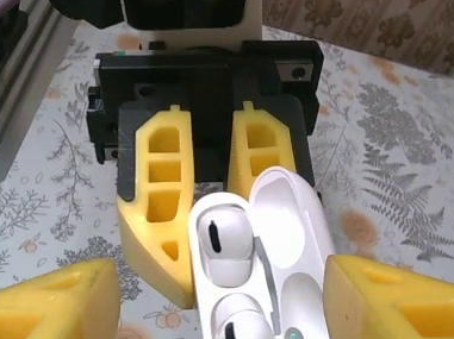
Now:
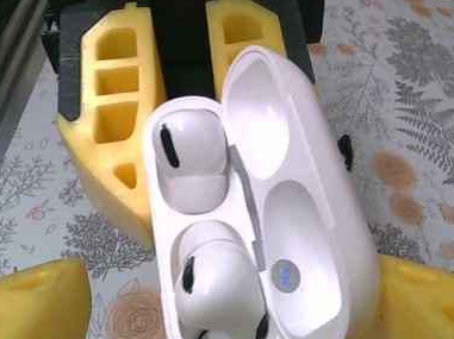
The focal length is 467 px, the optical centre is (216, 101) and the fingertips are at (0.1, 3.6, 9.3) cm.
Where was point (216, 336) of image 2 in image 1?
out of view
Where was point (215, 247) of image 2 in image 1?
[247, 316]
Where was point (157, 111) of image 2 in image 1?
[200, 203]
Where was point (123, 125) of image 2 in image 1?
[167, 208]
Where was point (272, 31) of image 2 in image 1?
[283, 139]
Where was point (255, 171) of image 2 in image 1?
[276, 261]
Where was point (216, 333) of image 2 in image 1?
out of view
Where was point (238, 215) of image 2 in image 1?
[260, 291]
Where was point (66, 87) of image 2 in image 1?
[124, 172]
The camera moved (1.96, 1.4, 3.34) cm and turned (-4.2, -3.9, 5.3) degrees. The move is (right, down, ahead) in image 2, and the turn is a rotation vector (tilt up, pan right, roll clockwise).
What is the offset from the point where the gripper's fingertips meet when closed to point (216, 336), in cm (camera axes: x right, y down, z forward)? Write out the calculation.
In image 1: out of view, so can't triangulate
Depth ~ 8.3 cm
Right of the camera = (x - centre x) * depth / focal length = (216 - 216) * 8.3 / 467 = 0.0 cm
Down from the camera = (y - centre y) * depth / focal length = (336 - 101) * 8.3 / 467 = 4.2 cm
From the fingertips = (right, down, depth) - fingertips = (0.0, 4.2, 8.3) - (0.1, 3.6, 9.3) = (-0.1, 0.6, -1.0) cm
If I closed now, would that point be between the fingertips? yes
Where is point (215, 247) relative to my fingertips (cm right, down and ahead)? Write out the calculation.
In image 1: (247, 316)
Lens distortion: small
Corrected for the turn = (247, 316) rotated by (4.2, 3.9, -5.3) degrees = (295, 272)
Shift in x = 295 - 215 = 80 px
Pixels from centre = 295 - 216 = 79 px
Depth = (focal length * move right - pixels from centre * move ahead) / shift = (467 * 1.96 - 79 * 3.34) / 80 = (915.32 - 263.86) / 80 = 651.46 / 80 = 8.1 cm
Right of the camera = (x - centre x) * depth / focal length = (215 - 216) * 8.1 / 467 = 0.0 cm
Down from the camera = (y - centre y) * depth / focal length = (247 - 101) * 8.1 / 467 = 2.5 cm
From the fingertips = (right, down, depth) - fingertips = (0.0, 2.5, 8.1) - (0.1, 3.6, 9.3) = (-0.1, -1.1, -1.2) cm
If I closed now, would that point be between the fingertips? maybe
